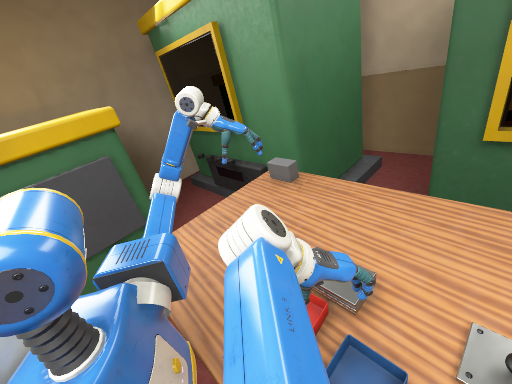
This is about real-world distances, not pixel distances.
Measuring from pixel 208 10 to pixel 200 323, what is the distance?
2282mm

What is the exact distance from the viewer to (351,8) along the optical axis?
211.6 cm

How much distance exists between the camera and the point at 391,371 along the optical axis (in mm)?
551

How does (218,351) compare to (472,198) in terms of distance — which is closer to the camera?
(218,351)

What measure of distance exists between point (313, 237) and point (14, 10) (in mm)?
3756

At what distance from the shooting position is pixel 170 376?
1.549ft

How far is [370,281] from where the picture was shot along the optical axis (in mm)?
386

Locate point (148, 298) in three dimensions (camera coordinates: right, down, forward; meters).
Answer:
(-0.229, 0.227, 0.505)

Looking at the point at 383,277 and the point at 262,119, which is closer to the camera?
the point at 383,277

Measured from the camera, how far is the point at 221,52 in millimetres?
2027

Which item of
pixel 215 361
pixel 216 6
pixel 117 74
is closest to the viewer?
pixel 215 361

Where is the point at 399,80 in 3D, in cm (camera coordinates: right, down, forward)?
(166.9, -129.7, 275.2)

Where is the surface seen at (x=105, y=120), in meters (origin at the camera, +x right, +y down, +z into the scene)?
(-1.163, -0.553, 1.829)

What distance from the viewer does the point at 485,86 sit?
4.302 feet

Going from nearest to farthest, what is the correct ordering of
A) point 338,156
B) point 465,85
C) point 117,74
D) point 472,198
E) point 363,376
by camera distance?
1. point 363,376
2. point 465,85
3. point 472,198
4. point 338,156
5. point 117,74

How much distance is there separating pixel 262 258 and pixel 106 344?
1.140ft

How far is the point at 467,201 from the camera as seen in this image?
1.644 meters

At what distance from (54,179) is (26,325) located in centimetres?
191.6

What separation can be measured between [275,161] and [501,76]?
1.238 meters

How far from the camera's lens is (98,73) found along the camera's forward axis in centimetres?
304.6

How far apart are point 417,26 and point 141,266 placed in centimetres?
328.4

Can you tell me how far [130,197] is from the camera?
208.0 cm
